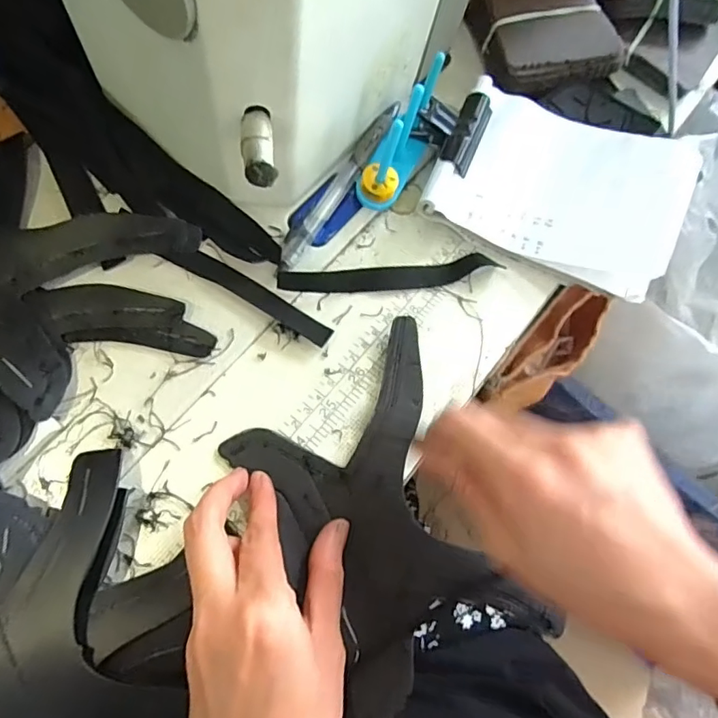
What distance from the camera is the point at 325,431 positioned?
27.9cm

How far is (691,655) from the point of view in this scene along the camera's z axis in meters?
0.182

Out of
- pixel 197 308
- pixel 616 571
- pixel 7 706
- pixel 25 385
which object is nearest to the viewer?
pixel 616 571

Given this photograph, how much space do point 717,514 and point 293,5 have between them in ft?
1.661

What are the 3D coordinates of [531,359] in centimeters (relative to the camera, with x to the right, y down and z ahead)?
(13.4, 0.0, 40.3)

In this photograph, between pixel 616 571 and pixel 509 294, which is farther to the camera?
pixel 509 294

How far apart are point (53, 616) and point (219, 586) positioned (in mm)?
85

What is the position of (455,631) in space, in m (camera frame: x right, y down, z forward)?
(0.075, 0.213, 0.405)

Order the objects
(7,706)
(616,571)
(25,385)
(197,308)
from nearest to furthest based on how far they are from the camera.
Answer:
1. (616,571)
2. (7,706)
3. (25,385)
4. (197,308)

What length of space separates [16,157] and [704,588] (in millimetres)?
395

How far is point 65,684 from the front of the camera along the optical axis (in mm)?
213

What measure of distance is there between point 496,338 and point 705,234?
0.235m

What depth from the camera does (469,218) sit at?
0.315m

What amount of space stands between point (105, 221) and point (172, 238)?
1.40 inches

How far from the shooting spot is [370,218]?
326mm

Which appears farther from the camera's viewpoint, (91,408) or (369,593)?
(91,408)

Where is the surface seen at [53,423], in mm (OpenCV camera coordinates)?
(-156, 33, 265)

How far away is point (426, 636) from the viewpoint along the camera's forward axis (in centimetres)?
39.9

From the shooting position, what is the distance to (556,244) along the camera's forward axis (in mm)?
310

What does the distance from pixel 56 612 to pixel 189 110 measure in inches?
9.18

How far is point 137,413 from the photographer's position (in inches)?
10.79

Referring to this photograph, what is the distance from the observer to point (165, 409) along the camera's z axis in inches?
10.93

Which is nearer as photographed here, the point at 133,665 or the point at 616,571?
the point at 616,571
